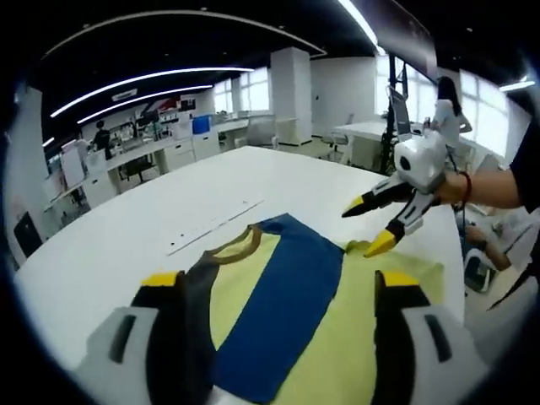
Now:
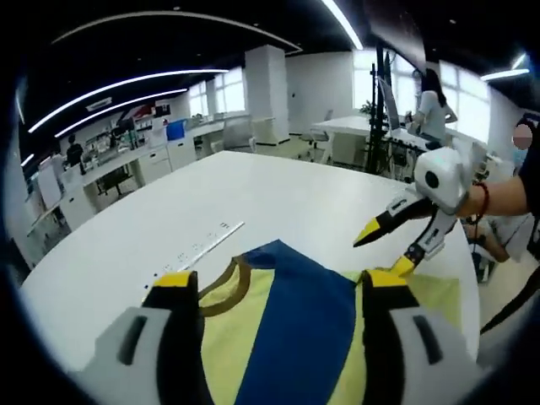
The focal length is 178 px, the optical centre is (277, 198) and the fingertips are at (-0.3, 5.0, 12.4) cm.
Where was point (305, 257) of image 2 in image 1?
[307, 227]
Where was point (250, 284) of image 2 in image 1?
[260, 244]
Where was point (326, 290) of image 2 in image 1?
[320, 253]
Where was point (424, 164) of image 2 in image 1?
[399, 151]
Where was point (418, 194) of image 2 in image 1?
[399, 179]
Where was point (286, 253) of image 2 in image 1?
[292, 223]
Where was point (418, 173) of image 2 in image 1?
[396, 160]
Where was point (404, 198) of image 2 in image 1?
[387, 182]
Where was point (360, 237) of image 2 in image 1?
[347, 209]
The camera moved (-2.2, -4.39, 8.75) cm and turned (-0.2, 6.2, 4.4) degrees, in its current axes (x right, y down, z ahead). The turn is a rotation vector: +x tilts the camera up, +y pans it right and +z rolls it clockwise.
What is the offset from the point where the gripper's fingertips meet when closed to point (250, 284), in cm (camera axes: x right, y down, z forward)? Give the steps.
Match in image 1: (260, 244)
Lens distortion: too large to triangulate
Depth ~ 26.2 cm
Right of the camera ~ -4.5 cm
Down from the camera ~ 14.0 cm
Offset = (right, down, depth) - fingertips = (-4.5, 14.0, 26.2) - (-0.3, 5.0, 12.4) = (-4.2, 9.0, 13.8) cm
If I closed now, would that point be between the fingertips? no
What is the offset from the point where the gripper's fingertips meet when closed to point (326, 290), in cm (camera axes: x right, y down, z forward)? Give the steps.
Match in image 1: (320, 253)
Lens distortion: too large to triangulate
Depth ~ 23.7 cm
Right of the camera ~ 7.5 cm
Down from the camera ~ 14.0 cm
Offset = (right, down, depth) - fingertips = (7.5, 14.0, 23.7) - (-0.3, 5.0, 12.4) = (7.8, 9.0, 11.3) cm
If I closed now, would that point be between the fingertips? no
